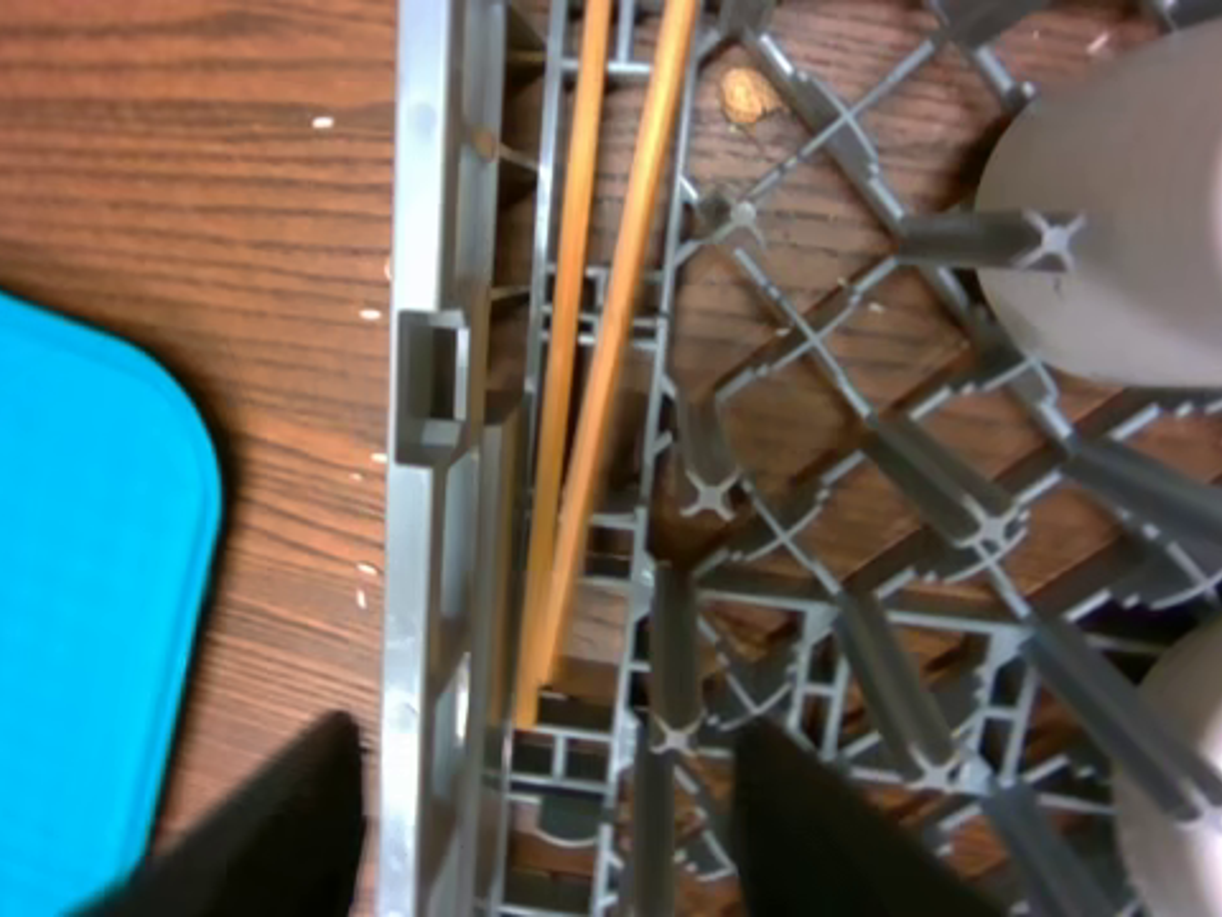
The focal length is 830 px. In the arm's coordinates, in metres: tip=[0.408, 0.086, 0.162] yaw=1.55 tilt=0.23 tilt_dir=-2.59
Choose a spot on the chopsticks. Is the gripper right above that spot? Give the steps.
Chopsticks: pixel (604, 360)
Spot straight below the gripper: (613, 449)
Offset right in the picture ≈ -0.003 m
Offset up in the picture ≈ 0.028 m
Picture right, in the arm's axes = (cos(yaw), sin(yaw)) = (cos(1.55), sin(1.55)) = (0.021, 1.000)
Picture up, in the arm's axes = (-sin(yaw), cos(yaw)) = (-1.000, 0.021)
Move = offset right * picture right + offset up * picture up = -0.003 * (0.021, 1.000) + 0.028 * (-1.000, 0.021) = (-0.028, -0.002) m
Target = tip + move = (0.408, 0.086) + (-0.028, -0.002) = (0.380, 0.084) m
Distance to move = sqrt((-0.028)^2 + (-0.002)^2) = 0.028 m
Lined up (within 0.02 m)? 0.028 >= 0.02, so no
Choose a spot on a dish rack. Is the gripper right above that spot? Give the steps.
Dish rack: pixel (421, 513)
Spot straight below the gripper: (613, 449)
Offset right in the picture ≈ -0.033 m
Offset up in the picture ≈ 0.007 m, after correcting for the viewing angle (in raw pixels, the point is below the landing spot)
Picture right, in the arm's axes = (cos(yaw), sin(yaw)) = (cos(1.55), sin(1.55)) = (0.021, 1.000)
Picture up, in the arm's axes = (-sin(yaw), cos(yaw)) = (-1.000, 0.021)
Move = offset right * picture right + offset up * picture up = -0.033 * (0.021, 1.000) + 0.007 * (-1.000, 0.021) = (-0.008, -0.033) m
Target = tip + move = (0.408, 0.086) + (-0.008, -0.033) = (0.400, 0.053) m
Distance to move = sqrt((-0.008)^2 + (-0.033)^2) = 0.034 m
Lined up (within 0.02 m)? 0.034 >= 0.02, so no
